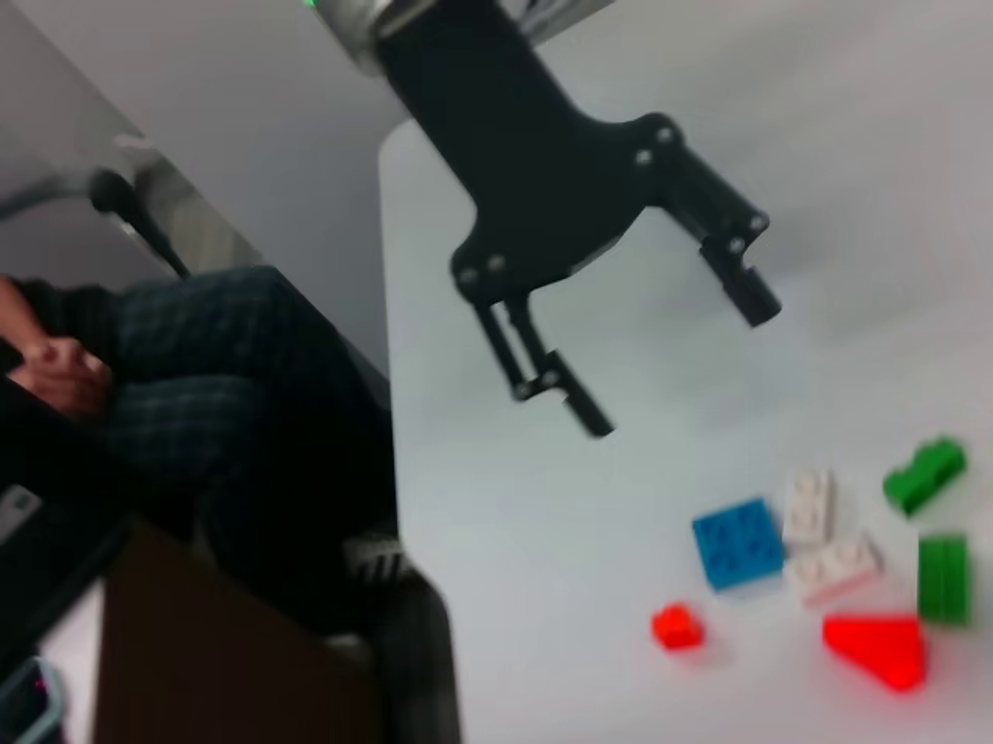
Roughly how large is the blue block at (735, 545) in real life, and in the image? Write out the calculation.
True size ≈ 3.3 cm
Edge pixels: (699, 558), (779, 531)
Size in pixels = √((779 − 699)² + (558 − 531)²) = 84 px
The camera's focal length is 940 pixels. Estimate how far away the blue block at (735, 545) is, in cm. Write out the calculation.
Distance = focal length × true size / size in pixels = 940 × 3.3 / 84 = 36.9 cm
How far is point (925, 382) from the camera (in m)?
0.387
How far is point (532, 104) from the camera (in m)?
0.321
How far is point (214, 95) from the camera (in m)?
0.737
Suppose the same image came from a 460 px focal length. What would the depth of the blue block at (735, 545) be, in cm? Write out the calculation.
Distance = focal length × true size / size in pixels = 460 × 3.3 / 84 = 18.1 cm
